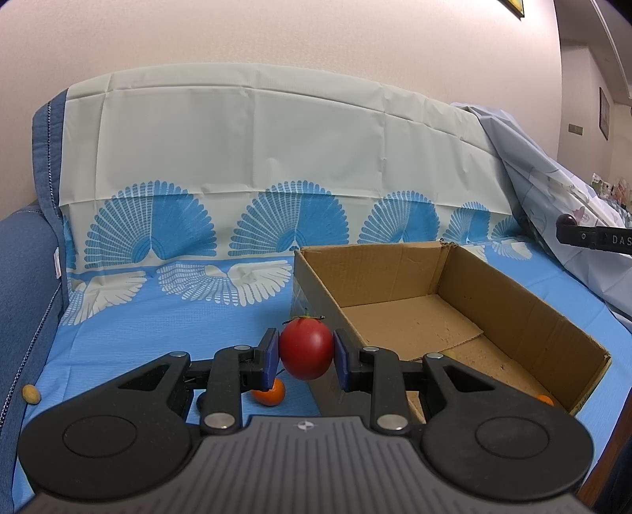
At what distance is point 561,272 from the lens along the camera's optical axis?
71.5 cm

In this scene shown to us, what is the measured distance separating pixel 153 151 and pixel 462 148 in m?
0.84

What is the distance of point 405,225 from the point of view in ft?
2.44

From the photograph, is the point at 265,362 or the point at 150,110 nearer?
the point at 265,362

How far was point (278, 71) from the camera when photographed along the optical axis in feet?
1.75

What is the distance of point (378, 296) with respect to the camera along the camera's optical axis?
469 millimetres

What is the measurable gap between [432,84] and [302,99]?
0.59m

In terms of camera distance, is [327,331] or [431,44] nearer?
[327,331]

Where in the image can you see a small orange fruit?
(269, 392)

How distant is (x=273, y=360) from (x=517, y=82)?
65.73 inches

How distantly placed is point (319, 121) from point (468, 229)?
601 millimetres

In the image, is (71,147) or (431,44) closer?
(71,147)

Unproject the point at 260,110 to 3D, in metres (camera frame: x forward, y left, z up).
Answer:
(0.537, 0.098, 0.313)

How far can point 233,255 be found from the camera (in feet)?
1.92

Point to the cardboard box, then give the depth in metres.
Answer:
(514,308), 0.350 metres

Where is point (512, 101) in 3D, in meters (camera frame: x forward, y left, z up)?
(0.998, -0.984, 0.788)

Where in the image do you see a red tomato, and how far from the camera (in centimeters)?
[306,348], 13.8 centimeters

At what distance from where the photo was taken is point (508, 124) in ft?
2.77

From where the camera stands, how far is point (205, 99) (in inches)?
19.25

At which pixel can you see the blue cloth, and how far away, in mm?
(178, 316), 426 mm

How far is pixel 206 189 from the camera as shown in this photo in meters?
0.53
